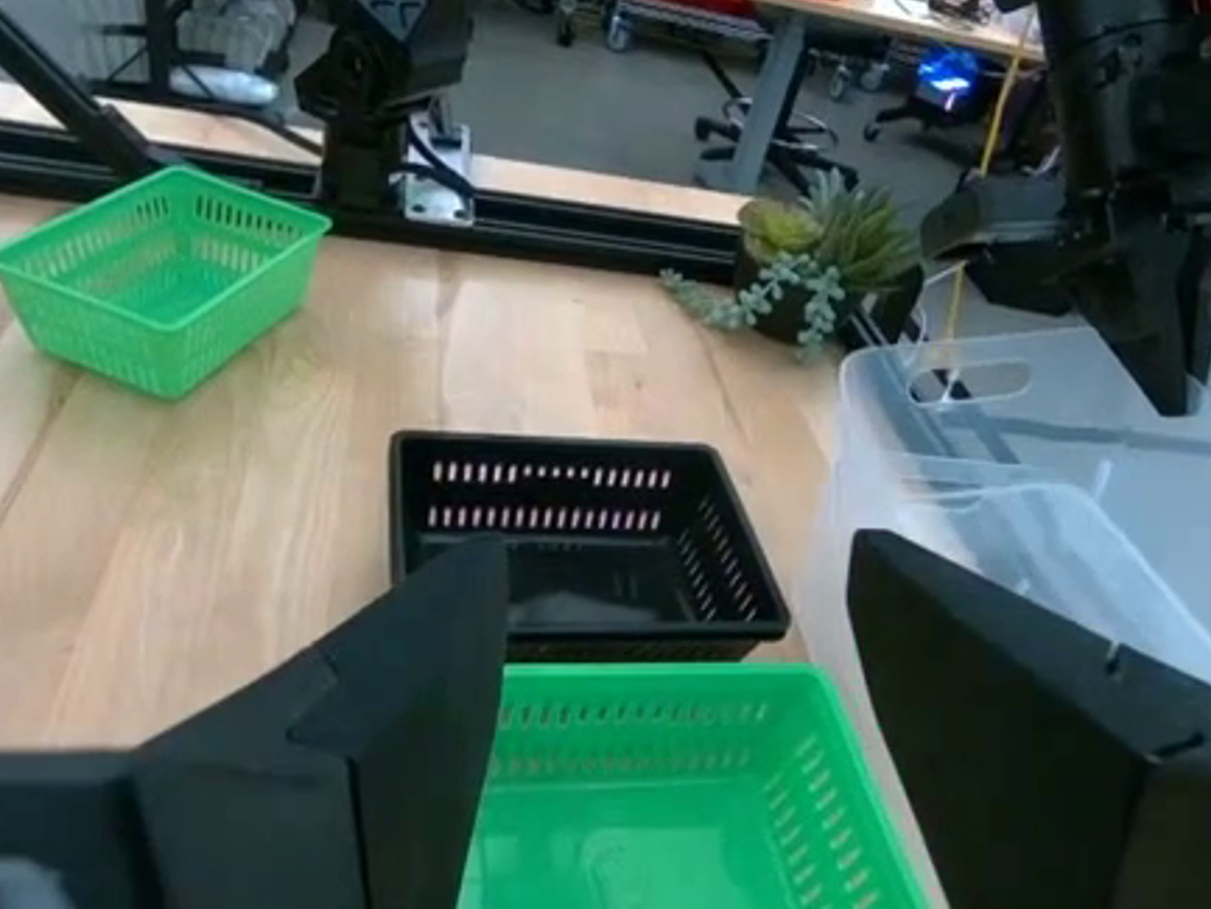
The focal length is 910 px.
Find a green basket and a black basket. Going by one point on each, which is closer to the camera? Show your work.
Green basket: pixel (166, 269), depth ~ 55.6 cm
Black basket: pixel (644, 585), depth ~ 43.0 cm
Comparison: 43.0 < 55.6
Closer: black basket
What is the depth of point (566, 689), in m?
0.312
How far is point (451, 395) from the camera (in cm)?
52.0
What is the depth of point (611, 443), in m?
0.421
